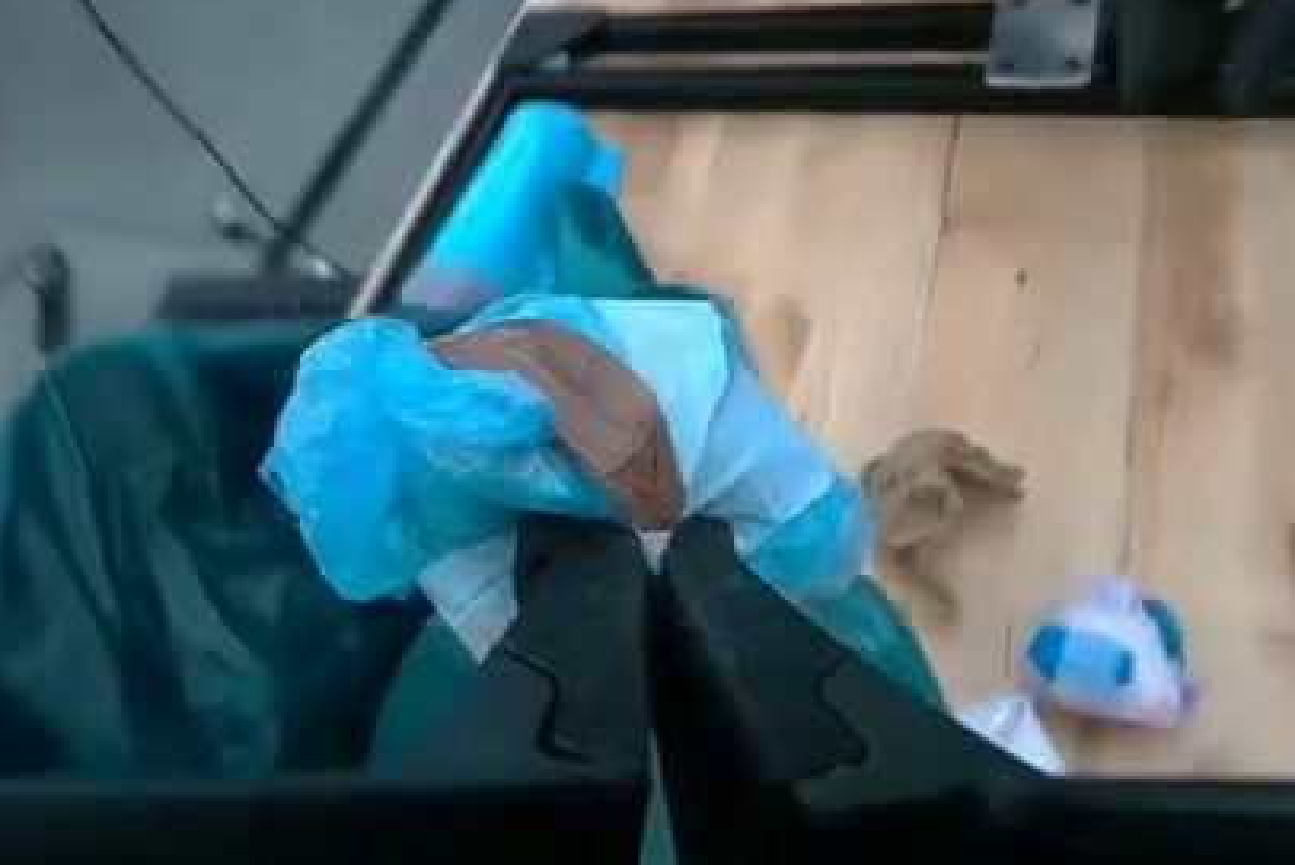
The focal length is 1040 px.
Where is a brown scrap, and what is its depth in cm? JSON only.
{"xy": [601, 397], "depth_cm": 10.7}
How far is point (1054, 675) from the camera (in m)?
0.351
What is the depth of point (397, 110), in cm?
212.0
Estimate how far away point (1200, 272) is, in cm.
46.4
